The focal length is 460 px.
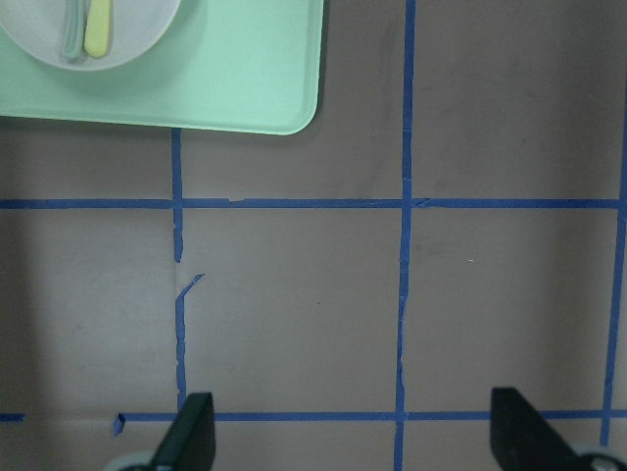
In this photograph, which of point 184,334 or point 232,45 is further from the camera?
point 184,334

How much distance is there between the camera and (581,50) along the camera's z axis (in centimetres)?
46.1

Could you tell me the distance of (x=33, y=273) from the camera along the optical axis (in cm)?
47.9

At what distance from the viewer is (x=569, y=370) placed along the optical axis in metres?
0.501

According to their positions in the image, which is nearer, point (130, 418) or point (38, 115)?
point (38, 115)

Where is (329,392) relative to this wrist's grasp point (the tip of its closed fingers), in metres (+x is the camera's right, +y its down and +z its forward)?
(0.004, 0.112, 0.339)

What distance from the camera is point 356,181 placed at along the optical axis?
0.473 metres

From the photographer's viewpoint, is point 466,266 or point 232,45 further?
point 466,266

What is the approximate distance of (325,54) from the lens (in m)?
0.458

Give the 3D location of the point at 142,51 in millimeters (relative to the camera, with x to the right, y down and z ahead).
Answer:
(-168, -181, 443)

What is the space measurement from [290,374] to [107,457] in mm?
226

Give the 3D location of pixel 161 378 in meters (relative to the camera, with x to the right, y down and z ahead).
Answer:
(-0.167, 0.154, 0.495)

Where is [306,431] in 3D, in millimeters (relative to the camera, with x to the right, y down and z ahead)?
(-10, 215, 504)

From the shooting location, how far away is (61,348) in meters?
0.489

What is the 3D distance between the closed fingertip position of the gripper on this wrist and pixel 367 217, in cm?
33.0

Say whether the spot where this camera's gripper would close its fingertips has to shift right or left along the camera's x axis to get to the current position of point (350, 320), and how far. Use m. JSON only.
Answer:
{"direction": "right", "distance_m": 0.026}

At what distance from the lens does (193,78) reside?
457 mm

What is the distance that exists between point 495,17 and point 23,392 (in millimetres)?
636

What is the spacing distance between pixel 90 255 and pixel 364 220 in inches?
11.45

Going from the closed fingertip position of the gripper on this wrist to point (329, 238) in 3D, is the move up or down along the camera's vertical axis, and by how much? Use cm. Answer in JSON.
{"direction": "up", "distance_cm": 5.6}

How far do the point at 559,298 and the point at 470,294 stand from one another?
9.7 centimetres

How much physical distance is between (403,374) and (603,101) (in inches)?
13.96

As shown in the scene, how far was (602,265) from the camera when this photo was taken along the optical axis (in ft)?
1.600

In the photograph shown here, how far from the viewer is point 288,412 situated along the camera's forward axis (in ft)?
1.647

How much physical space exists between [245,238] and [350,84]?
0.191 metres
